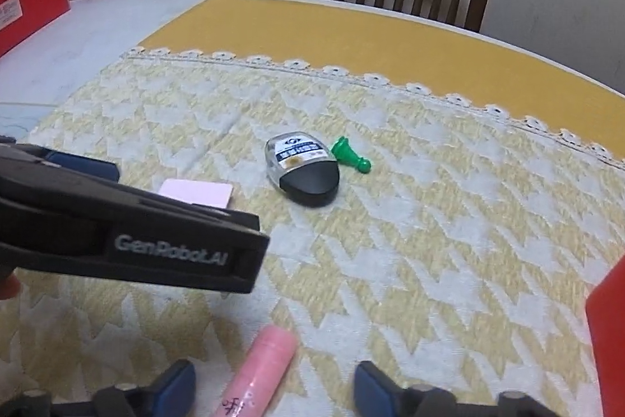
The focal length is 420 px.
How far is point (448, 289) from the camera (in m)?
0.20
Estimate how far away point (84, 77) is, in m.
0.35
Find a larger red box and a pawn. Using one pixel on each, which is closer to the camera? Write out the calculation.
Larger red box: pixel (5, 15), depth ≈ 40.0 cm
Pawn: pixel (351, 154), depth ≈ 24.5 cm
Comparison: 24.5 < 40.0
Closer: pawn
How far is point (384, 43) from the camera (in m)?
0.36
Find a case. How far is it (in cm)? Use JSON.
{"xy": [300, 165], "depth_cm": 23.0}
